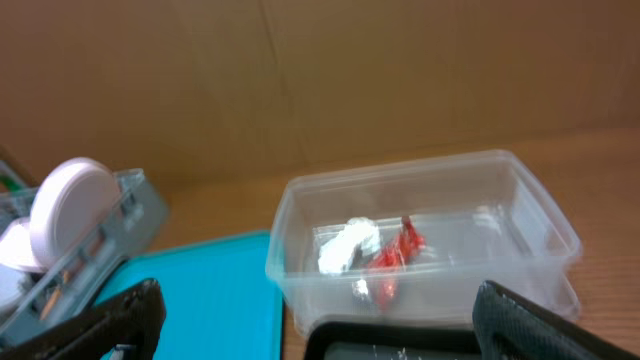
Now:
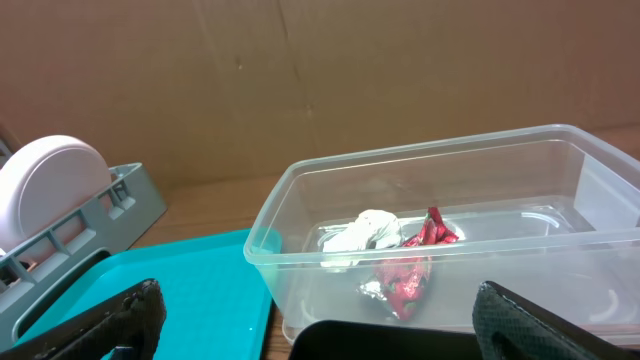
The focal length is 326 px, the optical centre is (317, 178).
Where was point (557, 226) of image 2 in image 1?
[500, 233]
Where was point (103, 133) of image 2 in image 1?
[98, 139]
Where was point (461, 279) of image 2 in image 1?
[425, 288]
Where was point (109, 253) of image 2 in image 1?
[127, 258]
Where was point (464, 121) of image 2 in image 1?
[432, 129]
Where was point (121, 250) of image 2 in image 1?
[137, 254]
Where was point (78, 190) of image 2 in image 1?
[96, 207]
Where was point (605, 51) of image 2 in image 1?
[547, 74]
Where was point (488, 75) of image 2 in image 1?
[453, 91]
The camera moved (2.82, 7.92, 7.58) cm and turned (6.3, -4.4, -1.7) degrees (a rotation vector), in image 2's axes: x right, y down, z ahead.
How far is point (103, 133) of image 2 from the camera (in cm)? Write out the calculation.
In image 1: (98, 139)
Lens distortion: small
With the camera's turn undone = (98, 139) rotated by (-6.3, 4.4, 1.7) degrees = (135, 170)
Disparity in y = 170 - 133 = 37 px
Pixels from centre = 170 - 178 = -8 px
Depth = (focal length · move down - pixels from centre · move ahead) / disparity = (326 · 7.92 - (-8) · 7.58) / 37 = (2581.92 - (-60.64)) / 37 = 2642.56 / 37 = 71.4 cm
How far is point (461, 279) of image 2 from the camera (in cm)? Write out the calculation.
In image 1: (425, 288)
Lens distortion: small
With the camera's turn undone = (425, 288) rotated by (-6.3, 4.4, 1.7) degrees = (455, 338)
Disparity in y = 338 - 279 = 59 px
Pixels from centre = 338 - 178 = 160 px
Depth = (focal length · move down - pixels from centre · move ahead) / disparity = (326 · 7.92 - 160 · 7.58) / 59 = (2581.92 - 1212.8) / 59 = 1369.12 / 59 = 23.2 cm
